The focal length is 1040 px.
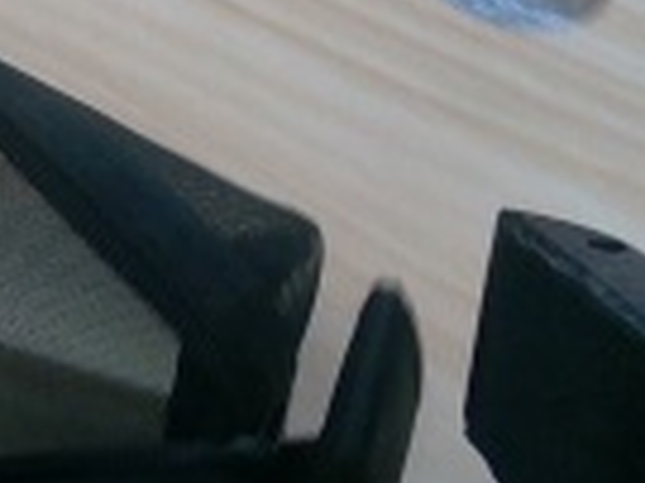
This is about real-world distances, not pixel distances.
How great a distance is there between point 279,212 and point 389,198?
0.081 ft

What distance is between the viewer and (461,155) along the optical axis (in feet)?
0.753

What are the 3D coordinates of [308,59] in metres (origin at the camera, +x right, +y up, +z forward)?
(-0.004, 0.040, 0.234)

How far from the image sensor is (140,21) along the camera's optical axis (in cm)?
22.8

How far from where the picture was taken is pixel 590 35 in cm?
25.8

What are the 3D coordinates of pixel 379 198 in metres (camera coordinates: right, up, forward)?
(0.011, 0.009, 0.218)

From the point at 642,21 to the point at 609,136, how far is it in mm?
39

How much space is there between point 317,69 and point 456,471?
0.301 ft

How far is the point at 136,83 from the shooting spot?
0.718 feet

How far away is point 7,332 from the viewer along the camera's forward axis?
0.593 feet

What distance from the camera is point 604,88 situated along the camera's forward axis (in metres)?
0.250

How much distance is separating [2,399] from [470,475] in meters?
0.082

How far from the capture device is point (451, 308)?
20.8 centimetres

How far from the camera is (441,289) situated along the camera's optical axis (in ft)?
0.689

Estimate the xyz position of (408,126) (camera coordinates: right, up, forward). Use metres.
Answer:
(0.017, 0.024, 0.230)

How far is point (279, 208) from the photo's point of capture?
20.9 centimetres

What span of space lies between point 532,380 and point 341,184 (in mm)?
124

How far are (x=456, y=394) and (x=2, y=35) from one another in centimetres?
11.8
